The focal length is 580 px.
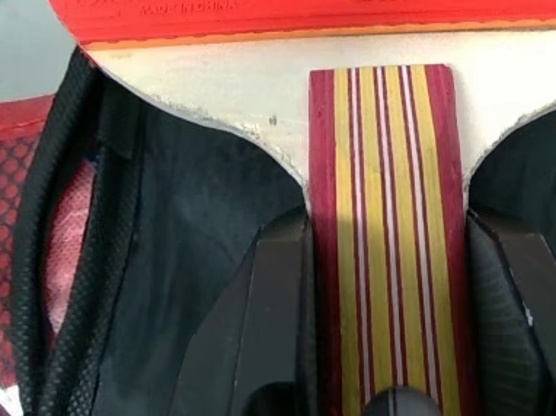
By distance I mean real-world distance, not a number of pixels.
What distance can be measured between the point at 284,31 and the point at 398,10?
21 mm

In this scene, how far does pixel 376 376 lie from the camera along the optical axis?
0.255 ft

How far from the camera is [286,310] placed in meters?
0.067

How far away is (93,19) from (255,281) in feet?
0.219

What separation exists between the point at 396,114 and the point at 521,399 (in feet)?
0.158

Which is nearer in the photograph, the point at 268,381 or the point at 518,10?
the point at 268,381

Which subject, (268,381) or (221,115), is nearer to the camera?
(268,381)

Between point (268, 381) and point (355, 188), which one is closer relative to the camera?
point (268, 381)

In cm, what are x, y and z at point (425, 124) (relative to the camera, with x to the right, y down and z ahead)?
(2.4, -1.4, 9.2)

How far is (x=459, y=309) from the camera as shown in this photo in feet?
0.264

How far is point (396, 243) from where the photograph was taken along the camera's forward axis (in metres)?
0.083

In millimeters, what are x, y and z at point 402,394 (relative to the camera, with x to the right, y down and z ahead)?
(17, 25, 77)

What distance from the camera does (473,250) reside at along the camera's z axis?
0.083 m

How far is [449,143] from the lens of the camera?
91mm

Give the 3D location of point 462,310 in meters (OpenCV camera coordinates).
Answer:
(0.026, 0.015, 0.081)

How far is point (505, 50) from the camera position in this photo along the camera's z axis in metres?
0.099

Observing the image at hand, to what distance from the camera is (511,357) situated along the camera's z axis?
2.60 inches

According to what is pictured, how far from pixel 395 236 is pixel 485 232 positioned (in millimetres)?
13

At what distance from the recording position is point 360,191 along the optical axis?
0.087 meters
